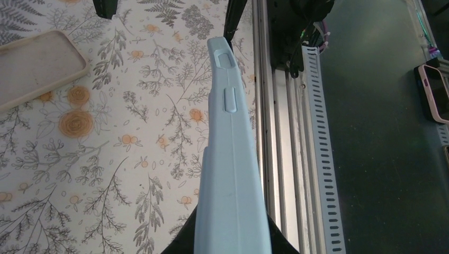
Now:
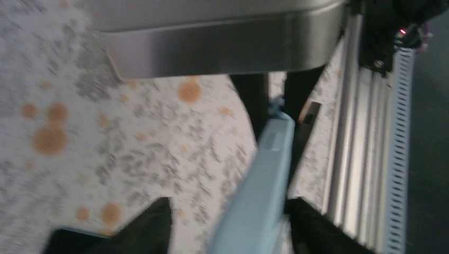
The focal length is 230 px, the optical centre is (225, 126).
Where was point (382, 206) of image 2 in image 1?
[318, 209]
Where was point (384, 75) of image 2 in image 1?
[297, 75]
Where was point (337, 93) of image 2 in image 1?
[255, 99]
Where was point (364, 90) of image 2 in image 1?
[281, 92]
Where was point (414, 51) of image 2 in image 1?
[318, 49]
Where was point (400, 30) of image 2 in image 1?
[303, 30]
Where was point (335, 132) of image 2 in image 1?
[260, 141]
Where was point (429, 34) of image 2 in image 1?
[327, 33]
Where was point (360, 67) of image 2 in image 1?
[274, 69]
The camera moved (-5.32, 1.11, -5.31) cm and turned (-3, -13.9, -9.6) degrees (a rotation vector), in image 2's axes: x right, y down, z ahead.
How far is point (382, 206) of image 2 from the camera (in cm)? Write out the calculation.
Same point in image 1: (318, 209)
Lens distortion: small
Corrected for the turn = (318, 209) rotated by (3, 13.9, 9.6) degrees = (371, 226)
Disparity in y = 226 - 206 = 20 px
Pixels from centre = 226 - 126 = 100 px
Depth = (focal length * move down - pixels from centre * move ahead) / disparity = (230 * 1.11 - 100 * (-5.31)) / 20 = (255.3 - (-531)) / 20 = 786.3 / 20 = 39.3 cm
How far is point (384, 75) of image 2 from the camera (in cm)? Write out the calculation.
Same point in image 1: (297, 75)
Lens distortion: small
Corrected for the turn = (297, 75) rotated by (3, 13.9, 9.6) degrees = (376, 75)
Disparity in x = 376 - 384 = -8 px, too small to triangulate
Depth by eye: about 44.8 cm
